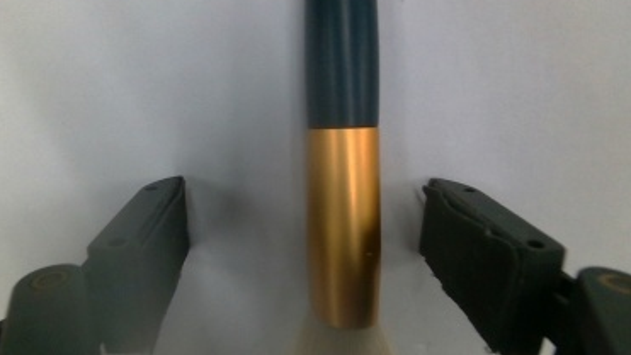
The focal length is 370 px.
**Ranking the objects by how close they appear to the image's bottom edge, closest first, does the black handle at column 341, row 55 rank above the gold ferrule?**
no

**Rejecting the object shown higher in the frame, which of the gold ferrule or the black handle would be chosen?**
the gold ferrule

